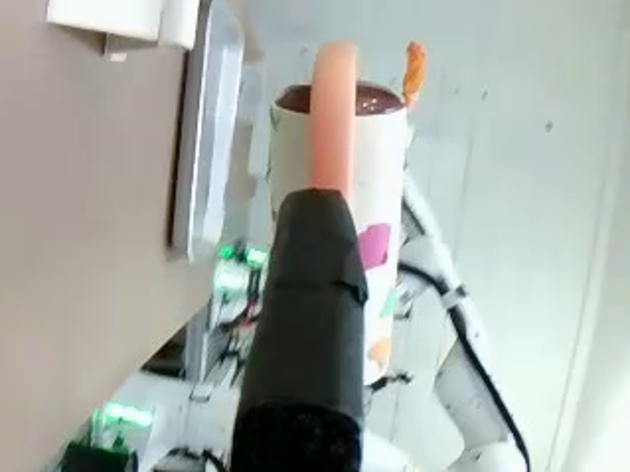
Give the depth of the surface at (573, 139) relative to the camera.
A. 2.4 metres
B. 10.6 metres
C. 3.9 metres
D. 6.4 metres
C
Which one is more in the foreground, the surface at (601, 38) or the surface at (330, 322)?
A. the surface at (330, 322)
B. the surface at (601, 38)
A
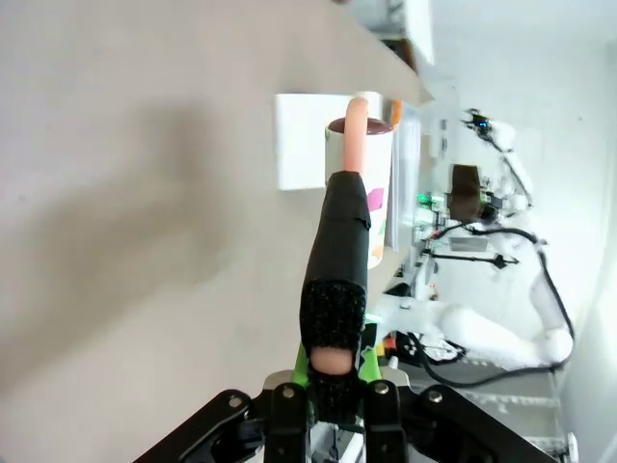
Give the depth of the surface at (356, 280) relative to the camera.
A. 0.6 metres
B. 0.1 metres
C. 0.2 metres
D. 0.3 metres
B
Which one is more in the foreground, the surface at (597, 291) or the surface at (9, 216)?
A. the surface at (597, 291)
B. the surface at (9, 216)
B
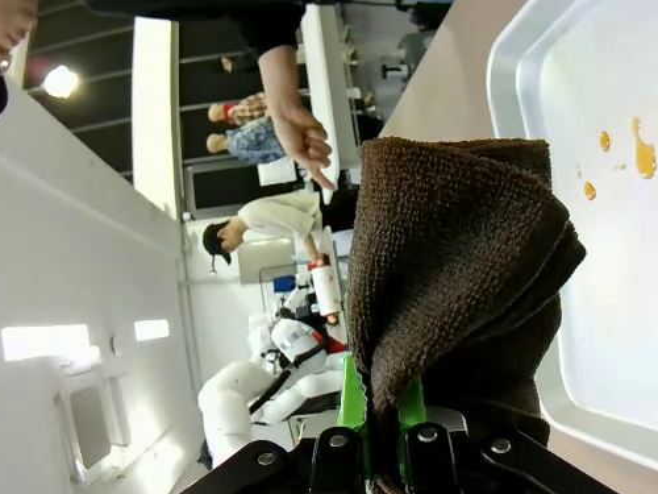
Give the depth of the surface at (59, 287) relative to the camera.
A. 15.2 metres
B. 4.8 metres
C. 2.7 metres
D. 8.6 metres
C
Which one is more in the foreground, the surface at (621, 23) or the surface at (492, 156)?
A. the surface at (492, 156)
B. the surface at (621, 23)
A
